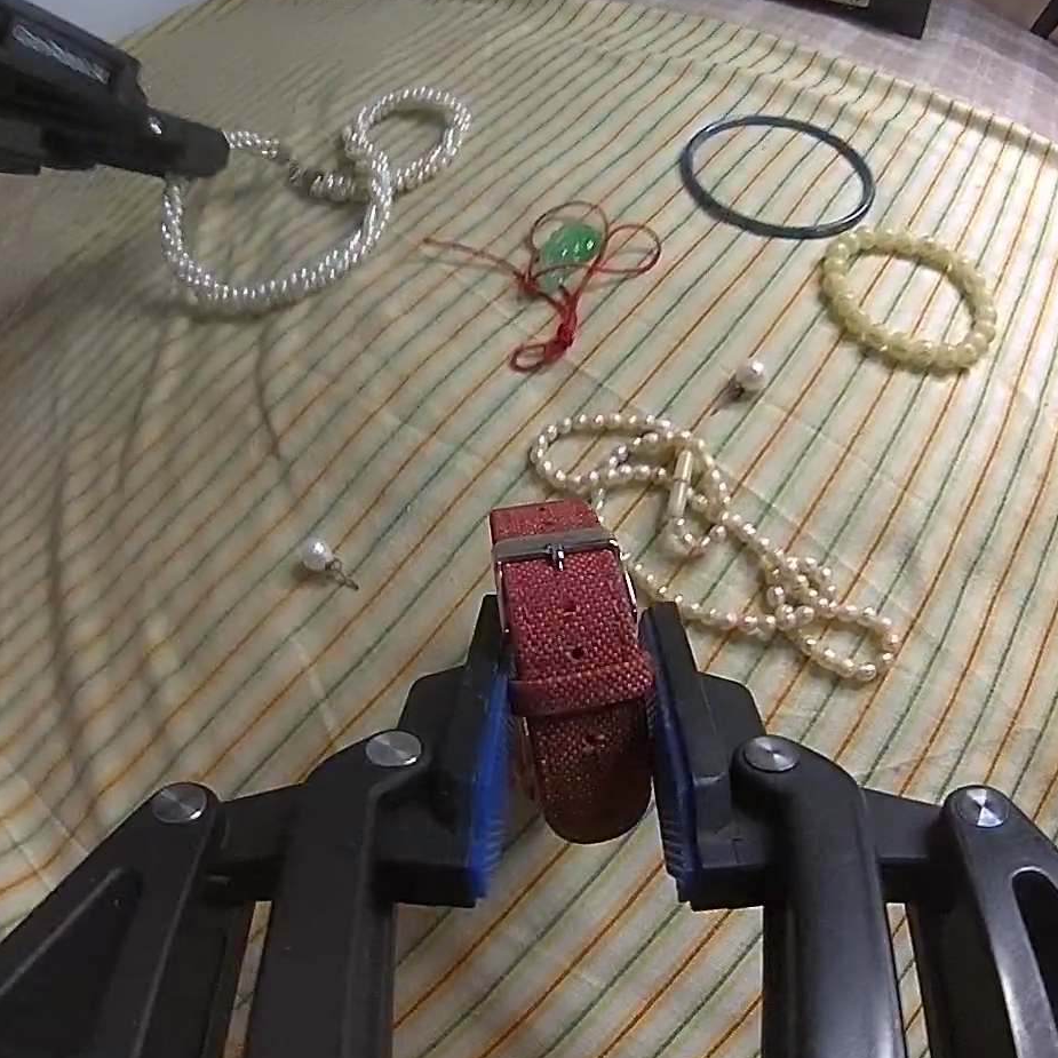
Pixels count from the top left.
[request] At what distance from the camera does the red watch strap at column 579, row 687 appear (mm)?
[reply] About 98 mm.
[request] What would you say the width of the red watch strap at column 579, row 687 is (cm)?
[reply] Something like 2 cm.
